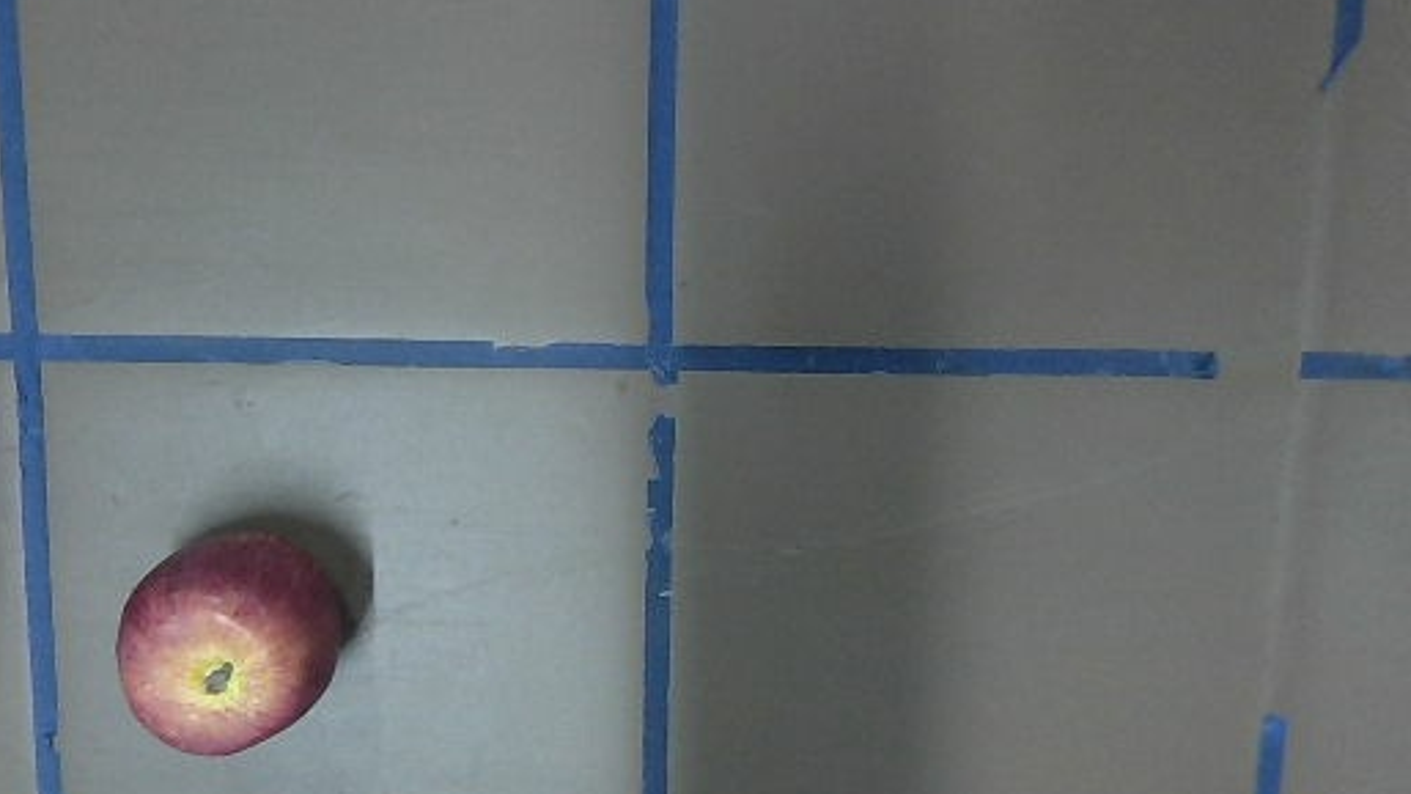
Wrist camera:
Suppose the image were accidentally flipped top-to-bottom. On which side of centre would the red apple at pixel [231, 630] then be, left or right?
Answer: Left.
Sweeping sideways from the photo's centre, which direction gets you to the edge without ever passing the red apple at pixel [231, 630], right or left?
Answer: Right.
